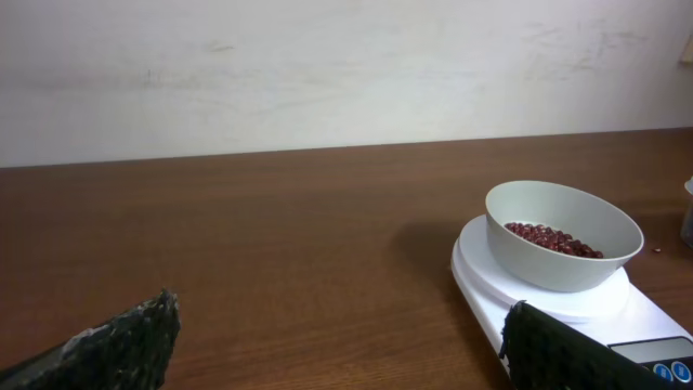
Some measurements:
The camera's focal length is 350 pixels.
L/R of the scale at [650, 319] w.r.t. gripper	right
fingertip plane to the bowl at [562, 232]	23 cm
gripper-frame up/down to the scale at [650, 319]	down by 14 cm
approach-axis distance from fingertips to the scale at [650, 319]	14 cm
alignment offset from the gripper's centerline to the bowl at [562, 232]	right by 21 cm / down by 11 cm
